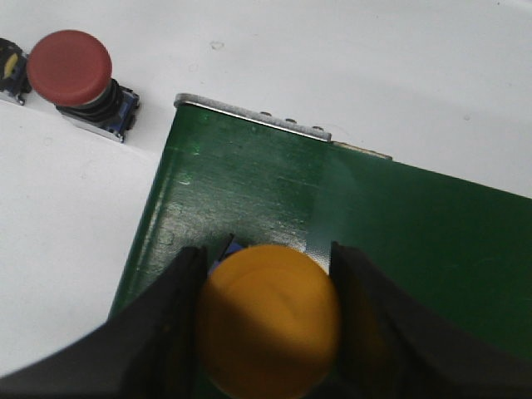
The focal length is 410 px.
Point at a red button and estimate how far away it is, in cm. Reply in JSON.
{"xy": [69, 64], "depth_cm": 19.8}
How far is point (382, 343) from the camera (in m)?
0.08
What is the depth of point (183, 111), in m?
0.20
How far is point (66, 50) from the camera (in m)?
0.20
